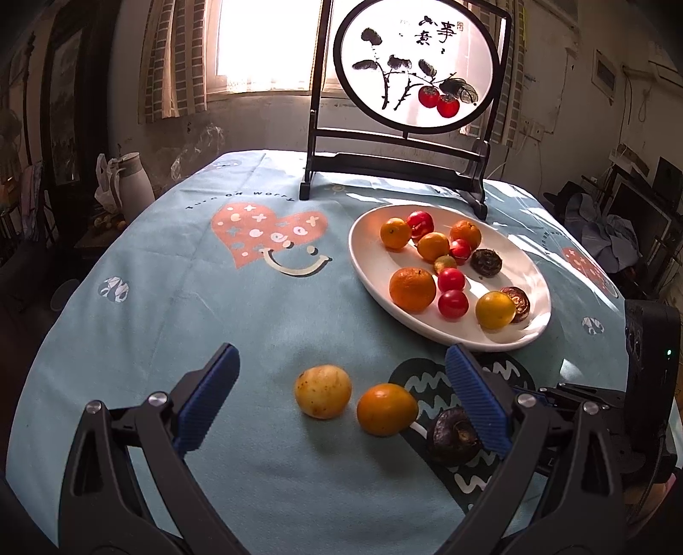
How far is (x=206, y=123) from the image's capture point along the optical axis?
2.953 ft

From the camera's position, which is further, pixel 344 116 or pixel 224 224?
pixel 344 116

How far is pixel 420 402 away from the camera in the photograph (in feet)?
0.59

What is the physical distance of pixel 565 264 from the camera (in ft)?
1.12

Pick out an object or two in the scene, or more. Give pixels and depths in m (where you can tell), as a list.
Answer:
- white oval plate (372,265): 0.288 m
- black stand (393,169): 0.474 m
- pale yellow fruit (323,391): 0.153 m
- orange kumquat (386,409): 0.145 m
- water chestnut (453,436)
- white jug (132,184): 0.629 m

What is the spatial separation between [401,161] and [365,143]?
2.062ft

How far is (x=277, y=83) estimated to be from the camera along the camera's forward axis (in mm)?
828

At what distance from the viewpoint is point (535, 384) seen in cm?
18.4

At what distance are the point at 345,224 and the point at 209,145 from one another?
2.821 feet

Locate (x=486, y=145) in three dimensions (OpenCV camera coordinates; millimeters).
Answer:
(285, -245, 416)

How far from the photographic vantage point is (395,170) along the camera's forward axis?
47.5 cm

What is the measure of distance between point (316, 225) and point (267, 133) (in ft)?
2.77

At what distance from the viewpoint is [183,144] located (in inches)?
36.95

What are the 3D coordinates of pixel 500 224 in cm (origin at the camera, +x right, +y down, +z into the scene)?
(30.8, -9.0, 43.8)

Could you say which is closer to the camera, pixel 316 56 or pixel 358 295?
pixel 358 295

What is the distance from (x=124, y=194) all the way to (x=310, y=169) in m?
0.71

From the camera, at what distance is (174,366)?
0.17 m
